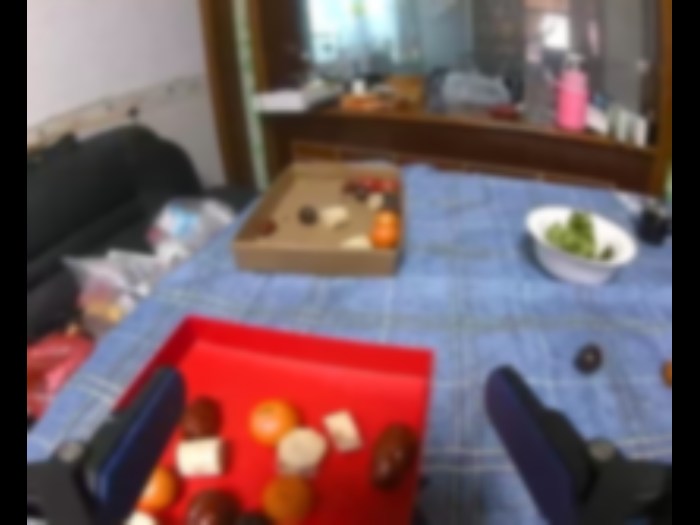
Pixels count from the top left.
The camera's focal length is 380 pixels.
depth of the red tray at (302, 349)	0.327 m
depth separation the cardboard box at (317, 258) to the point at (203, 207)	0.558 m
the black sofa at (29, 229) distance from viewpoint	0.786 m
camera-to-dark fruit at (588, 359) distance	0.289 m
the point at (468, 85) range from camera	1.015 m
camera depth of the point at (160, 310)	0.396 m
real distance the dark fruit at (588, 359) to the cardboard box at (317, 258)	0.310 m
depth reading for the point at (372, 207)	0.591 m
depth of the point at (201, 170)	1.550 m
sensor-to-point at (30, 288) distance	0.768 m
